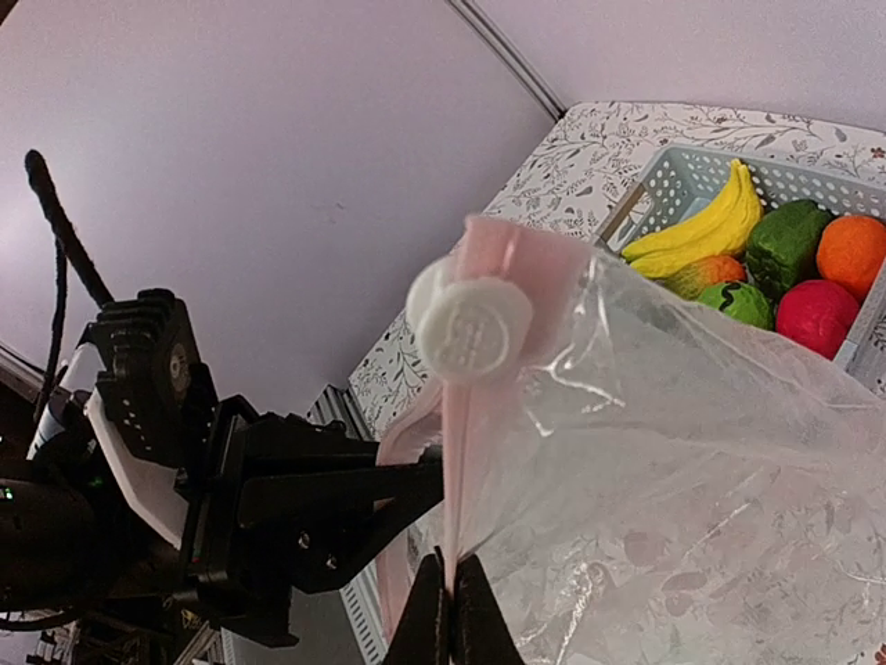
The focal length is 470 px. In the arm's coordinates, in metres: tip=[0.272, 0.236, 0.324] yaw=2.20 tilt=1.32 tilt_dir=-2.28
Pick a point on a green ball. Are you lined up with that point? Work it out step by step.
Green ball: pixel (739, 301)
Spot straight below the gripper: (725, 619)
Error right in the picture: about 0.099 m
Error up in the picture: about 0.209 m
Picture right, in the arm's axes = (cos(yaw), sin(yaw)) = (cos(2.20), sin(2.20)) = (-0.589, 0.808)
Picture up, in the arm's axes = (-sin(yaw), cos(yaw)) = (-0.808, -0.589)
Move = error right * picture right + error up * picture up = 0.099 * (-0.589, 0.808) + 0.209 * (-0.808, -0.589) = (-0.227, -0.043) m
Goal = tip + move = (0.272, 0.236) + (-0.227, -0.043) = (0.045, 0.193) m
Length of the move = sqrt((-0.227)^2 + (-0.043)^2) = 0.231 m
Lined up (within 0.02 m)? 0.231 >= 0.02, so no
